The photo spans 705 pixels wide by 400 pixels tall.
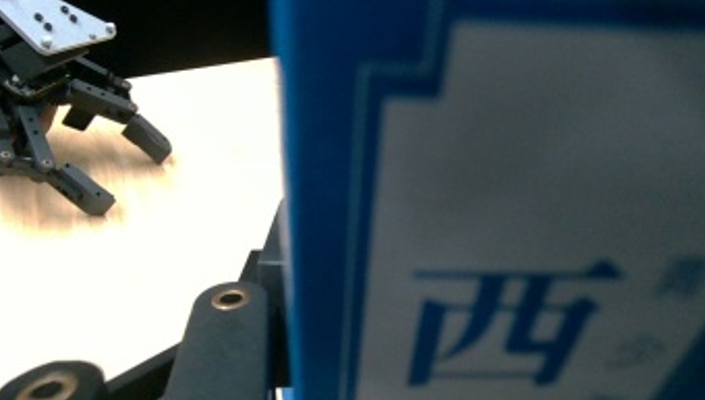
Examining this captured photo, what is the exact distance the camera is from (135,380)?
69 mm

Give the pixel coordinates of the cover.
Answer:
[552,212]

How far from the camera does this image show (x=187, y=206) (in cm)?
33.4

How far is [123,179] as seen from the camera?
358mm

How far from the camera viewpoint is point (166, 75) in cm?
52.2

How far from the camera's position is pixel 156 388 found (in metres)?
0.071

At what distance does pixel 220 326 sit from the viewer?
2.78 inches

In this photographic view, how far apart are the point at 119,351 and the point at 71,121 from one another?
0.232 m

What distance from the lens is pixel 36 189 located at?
339 millimetres

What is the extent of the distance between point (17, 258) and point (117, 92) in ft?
0.514

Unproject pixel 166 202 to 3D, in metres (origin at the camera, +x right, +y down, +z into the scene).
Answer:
(-0.140, 0.001, 0.337)

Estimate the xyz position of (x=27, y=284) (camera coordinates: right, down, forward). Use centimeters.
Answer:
(-19.3, 5.1, 26.5)

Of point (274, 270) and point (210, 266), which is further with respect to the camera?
point (210, 266)

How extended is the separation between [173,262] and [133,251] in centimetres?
3.0

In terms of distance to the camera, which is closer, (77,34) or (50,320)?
(50,320)

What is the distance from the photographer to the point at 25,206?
0.322 meters

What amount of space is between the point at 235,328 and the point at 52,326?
0.232m

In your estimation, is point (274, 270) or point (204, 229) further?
point (204, 229)
